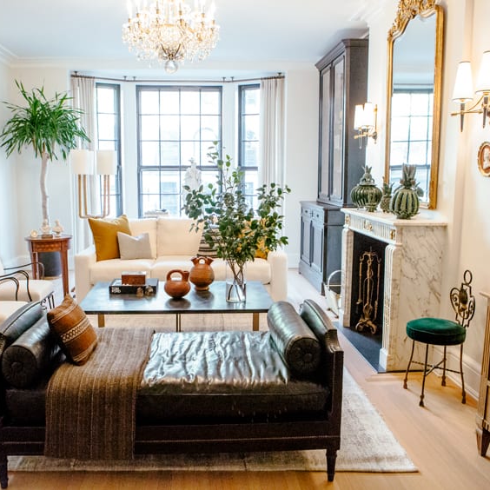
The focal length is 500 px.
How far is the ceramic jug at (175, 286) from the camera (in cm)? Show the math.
Edge pixels: (177, 269), (177, 300)
Actual size ≈ 22.7 cm
Size in the image = 300 - 269 = 31 px
Distance = focal length · actual size / size in the image = 500 · 22.7 / 31 = 366.1 cm
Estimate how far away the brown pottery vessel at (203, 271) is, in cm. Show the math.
Edge pixels: (201, 256), (201, 291)
Actual size ≈ 27.2 cm
Size in the image = 291 - 256 = 35 px
Distance = focal length · actual size / size in the image = 500 · 27.2 / 35 = 388.6 cm
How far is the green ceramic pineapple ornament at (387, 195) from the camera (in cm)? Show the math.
Edge pixels: (388, 183), (384, 212)
Actual size ≈ 24.1 cm
Size in the image = √((388 - 384)² + (212 - 183)²) = 29 px
Distance = focal length · actual size / size in the image = 500 · 24.1 / 29 = 415.5 cm
